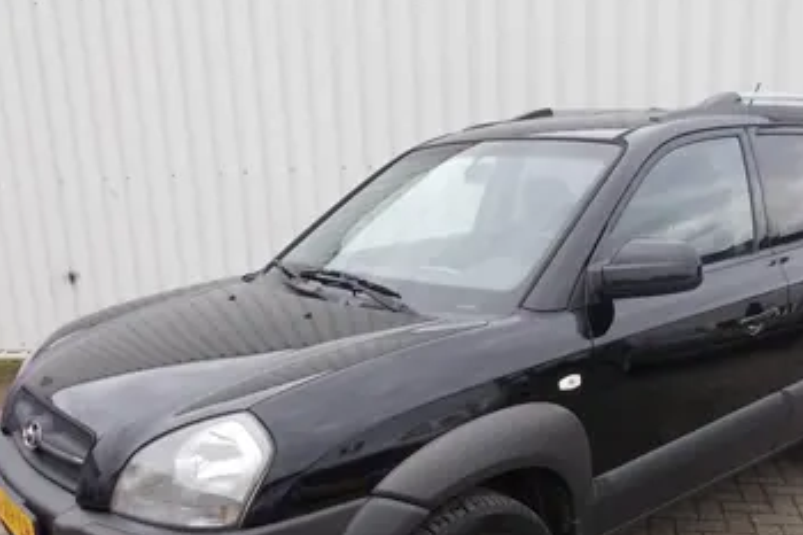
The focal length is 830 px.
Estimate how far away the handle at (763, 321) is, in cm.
283.7
